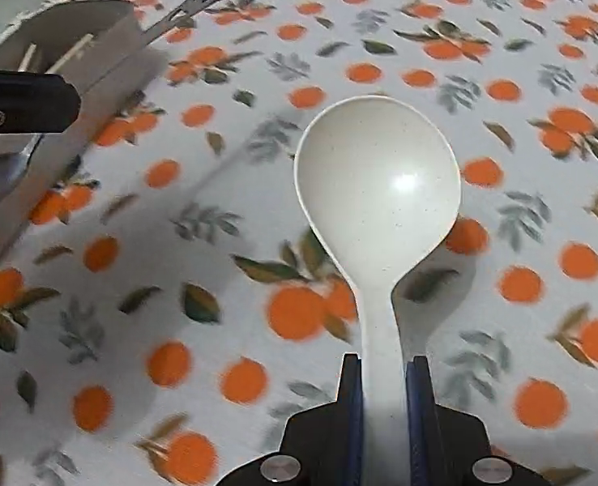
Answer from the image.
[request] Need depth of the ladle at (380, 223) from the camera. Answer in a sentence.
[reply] From the viewpoint of this photo, the ladle at (380, 223) is 155 mm away.
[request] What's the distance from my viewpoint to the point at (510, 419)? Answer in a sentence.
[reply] The distance between the camera and the point at (510, 419) comes out to 165 mm.
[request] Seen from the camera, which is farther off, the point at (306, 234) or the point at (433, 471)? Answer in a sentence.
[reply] Between the point at (433, 471) and the point at (306, 234), the one that lies farther from the camera is the point at (306, 234).
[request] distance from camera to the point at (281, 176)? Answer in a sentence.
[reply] The camera is separated from the point at (281, 176) by 255 mm.
